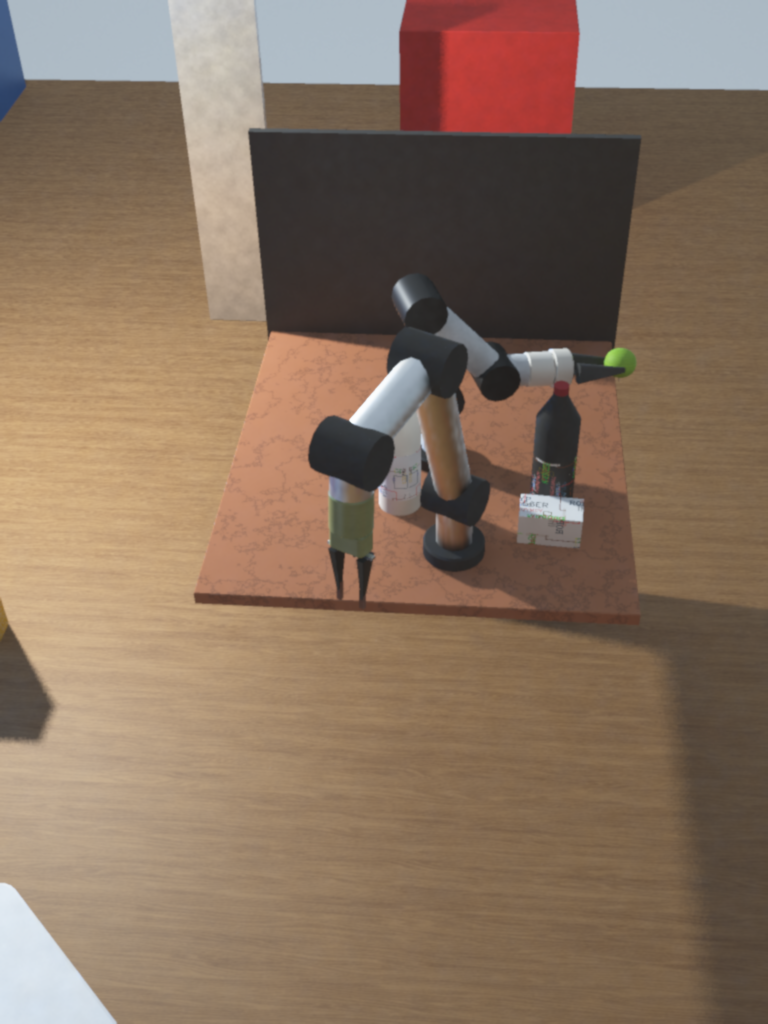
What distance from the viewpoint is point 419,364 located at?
1911 mm

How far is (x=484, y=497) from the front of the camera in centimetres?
225.9

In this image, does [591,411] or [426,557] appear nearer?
[426,557]

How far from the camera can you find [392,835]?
112.98 inches

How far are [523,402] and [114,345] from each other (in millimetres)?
2311

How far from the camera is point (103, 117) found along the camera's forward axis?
6.268 meters

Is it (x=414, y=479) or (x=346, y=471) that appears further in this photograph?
(x=414, y=479)

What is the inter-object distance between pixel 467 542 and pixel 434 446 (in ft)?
0.958

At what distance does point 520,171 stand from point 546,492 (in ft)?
2.580

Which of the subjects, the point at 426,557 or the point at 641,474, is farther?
the point at 641,474

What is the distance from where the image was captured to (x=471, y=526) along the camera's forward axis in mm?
2252

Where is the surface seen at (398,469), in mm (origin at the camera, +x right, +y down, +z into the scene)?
(29, -85, 2368)

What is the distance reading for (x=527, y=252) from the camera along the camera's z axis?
9.170 ft

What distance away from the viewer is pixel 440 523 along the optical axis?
2.283 m

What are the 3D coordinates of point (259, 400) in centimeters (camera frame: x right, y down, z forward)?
(-29.3, -26.2, 277.1)

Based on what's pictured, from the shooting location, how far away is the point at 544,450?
231.3cm

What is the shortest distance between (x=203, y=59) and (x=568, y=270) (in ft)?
6.119

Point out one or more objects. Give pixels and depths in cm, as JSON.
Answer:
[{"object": "bottle", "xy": [556, 445], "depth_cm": 229.3}]
